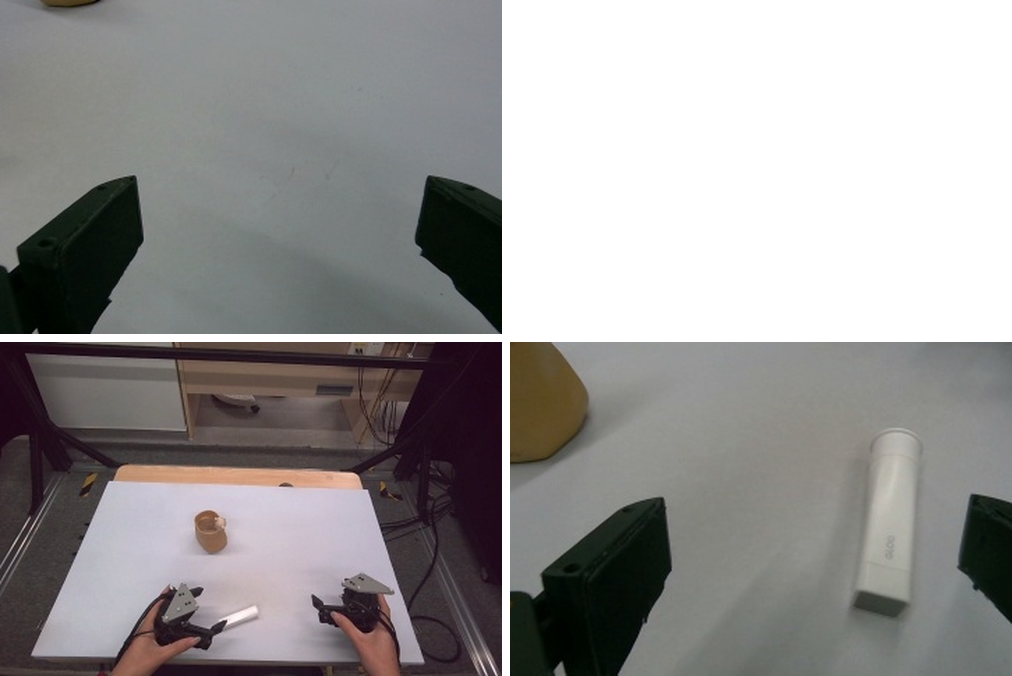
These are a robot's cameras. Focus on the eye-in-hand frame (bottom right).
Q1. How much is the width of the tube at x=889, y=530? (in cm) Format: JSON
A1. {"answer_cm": 1.9}

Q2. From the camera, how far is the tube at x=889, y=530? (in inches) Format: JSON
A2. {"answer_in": 5.2}

